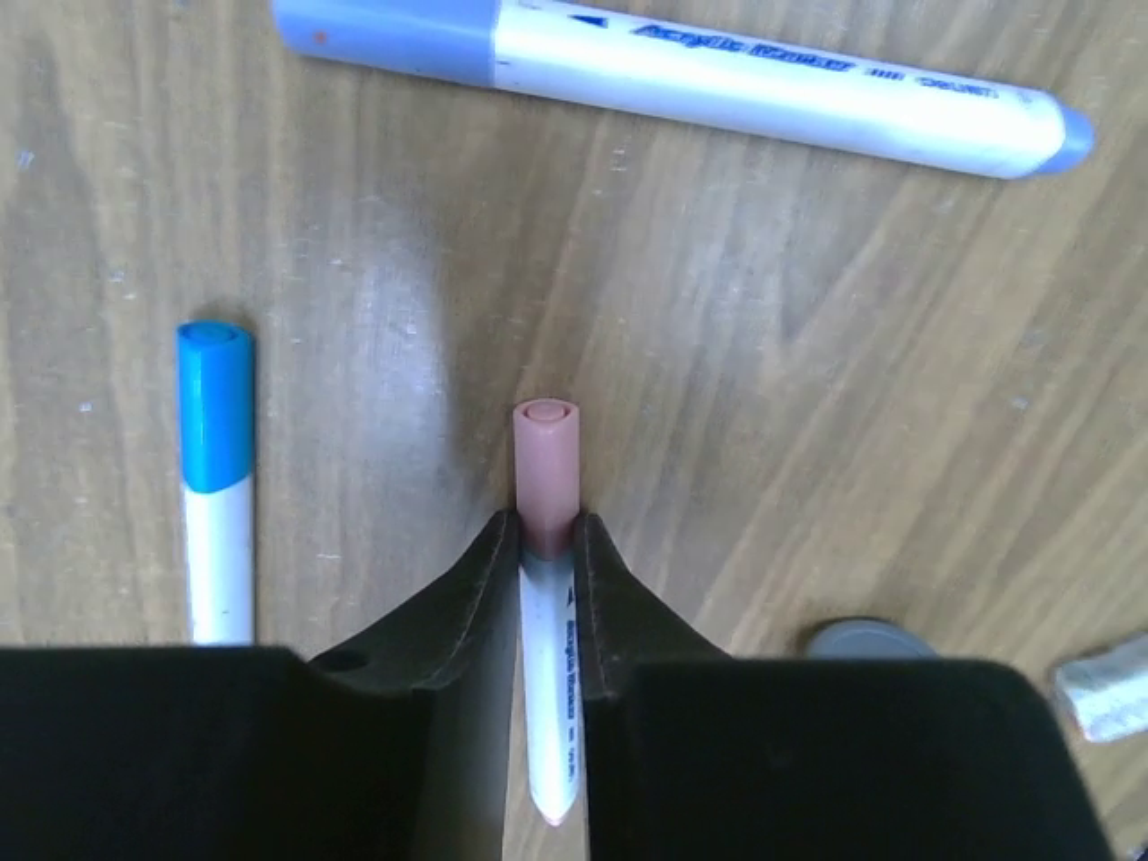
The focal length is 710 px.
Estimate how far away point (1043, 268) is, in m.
0.128
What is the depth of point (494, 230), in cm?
12.1
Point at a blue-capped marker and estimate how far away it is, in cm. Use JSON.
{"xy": [217, 458], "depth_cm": 13.1}
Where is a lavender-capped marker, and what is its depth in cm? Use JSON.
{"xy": [718, 81], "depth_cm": 10.2}
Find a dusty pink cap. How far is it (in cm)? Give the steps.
Location: (547, 463)
Edges: (547, 399), (547, 556)
Span in pixels = 556 - 399 = 157 px
True span ≈ 3.2 cm
Depth = focal length × true span / span in pixels = 710 × 3.2 / 157 = 14.5 cm
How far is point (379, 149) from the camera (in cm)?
11.4
